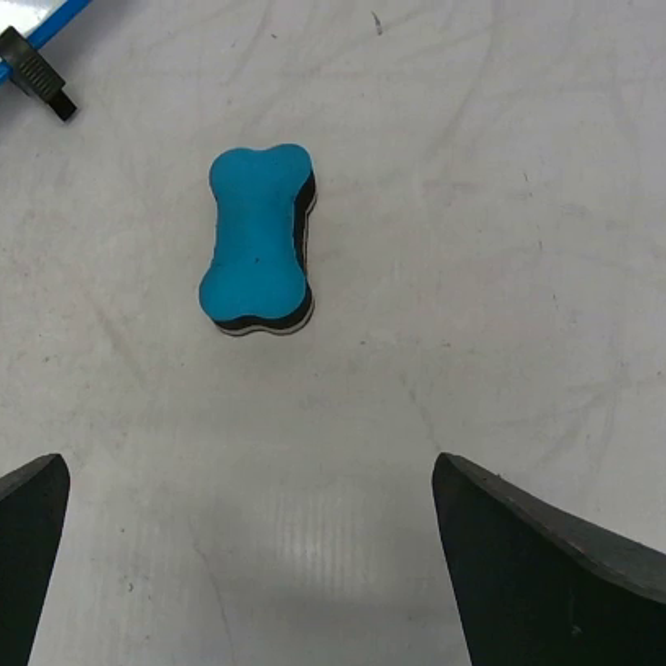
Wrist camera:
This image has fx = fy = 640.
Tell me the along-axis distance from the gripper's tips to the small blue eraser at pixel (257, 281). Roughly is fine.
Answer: 0.10 m
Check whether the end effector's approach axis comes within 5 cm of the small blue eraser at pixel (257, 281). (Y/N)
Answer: Y
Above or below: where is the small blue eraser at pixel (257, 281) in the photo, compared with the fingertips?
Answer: above
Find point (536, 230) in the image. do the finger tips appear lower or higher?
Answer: lower
